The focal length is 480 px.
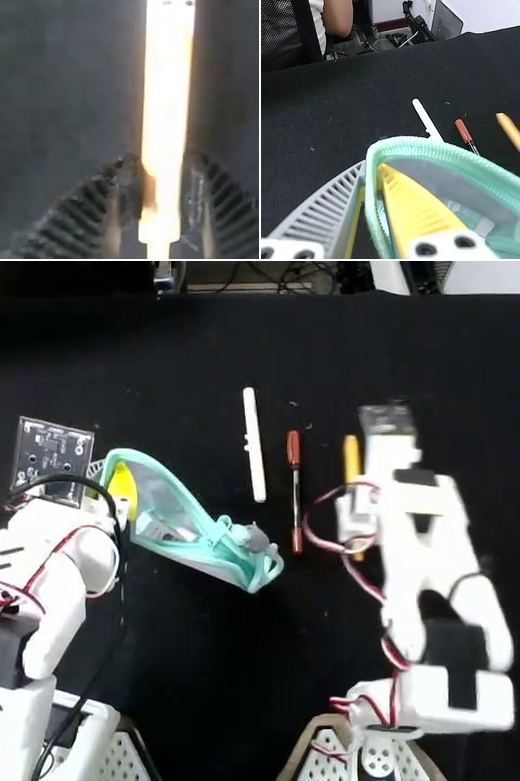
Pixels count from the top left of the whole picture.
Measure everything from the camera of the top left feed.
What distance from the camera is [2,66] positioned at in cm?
14.0

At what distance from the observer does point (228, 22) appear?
0.412ft

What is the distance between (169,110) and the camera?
0.384 ft

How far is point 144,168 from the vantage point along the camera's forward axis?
0.409 ft

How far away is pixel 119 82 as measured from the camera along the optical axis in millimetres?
137

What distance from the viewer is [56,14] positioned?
5.22 inches

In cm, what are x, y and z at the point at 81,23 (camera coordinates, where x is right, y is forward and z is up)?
(-1.3, 13.2, 2.9)

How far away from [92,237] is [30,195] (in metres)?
0.060

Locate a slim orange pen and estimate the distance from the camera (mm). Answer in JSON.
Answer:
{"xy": [172, 13], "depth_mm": 109}

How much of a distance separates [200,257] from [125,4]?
0.264ft

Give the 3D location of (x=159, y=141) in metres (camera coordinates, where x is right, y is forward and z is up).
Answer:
(0.007, 0.120, -0.003)

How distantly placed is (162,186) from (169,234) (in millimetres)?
15

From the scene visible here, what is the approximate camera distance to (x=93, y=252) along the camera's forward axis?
0.095 meters

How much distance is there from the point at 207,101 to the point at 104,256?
0.056 m

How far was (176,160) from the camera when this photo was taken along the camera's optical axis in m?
0.122
